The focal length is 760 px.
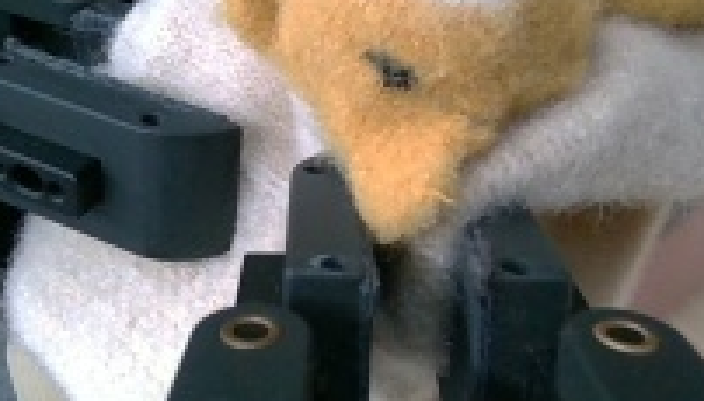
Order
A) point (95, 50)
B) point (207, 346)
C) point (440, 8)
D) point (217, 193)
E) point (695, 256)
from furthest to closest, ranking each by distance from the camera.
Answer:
point (695, 256), point (95, 50), point (217, 193), point (440, 8), point (207, 346)

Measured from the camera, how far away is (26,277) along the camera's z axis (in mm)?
138

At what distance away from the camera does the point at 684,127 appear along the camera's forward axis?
0.291 feet

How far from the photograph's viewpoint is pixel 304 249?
0.257 ft

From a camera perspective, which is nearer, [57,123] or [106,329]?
[57,123]

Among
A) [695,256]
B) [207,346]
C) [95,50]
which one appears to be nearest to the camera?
[207,346]

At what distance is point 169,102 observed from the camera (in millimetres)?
116

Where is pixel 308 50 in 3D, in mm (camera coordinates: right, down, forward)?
(-6, -21, 107)

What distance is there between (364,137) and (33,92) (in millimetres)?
51

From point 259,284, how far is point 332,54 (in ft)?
0.116

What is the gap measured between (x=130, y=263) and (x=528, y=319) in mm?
78

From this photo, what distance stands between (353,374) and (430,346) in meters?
0.018

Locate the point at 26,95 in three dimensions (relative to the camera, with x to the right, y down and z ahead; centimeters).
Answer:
(-4.7, -1.5, 10.6)

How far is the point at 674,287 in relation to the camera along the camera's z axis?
26.4 cm

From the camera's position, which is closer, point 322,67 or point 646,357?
point 646,357

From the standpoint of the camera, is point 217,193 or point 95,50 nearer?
point 217,193

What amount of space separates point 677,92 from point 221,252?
73 mm

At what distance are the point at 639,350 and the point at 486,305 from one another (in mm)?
15

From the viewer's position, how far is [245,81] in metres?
0.122

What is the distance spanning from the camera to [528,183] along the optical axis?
0.285ft

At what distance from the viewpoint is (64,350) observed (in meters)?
0.137

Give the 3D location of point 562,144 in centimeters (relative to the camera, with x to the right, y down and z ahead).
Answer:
(2.4, -0.6, 8.6)

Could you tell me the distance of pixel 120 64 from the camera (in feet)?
0.419
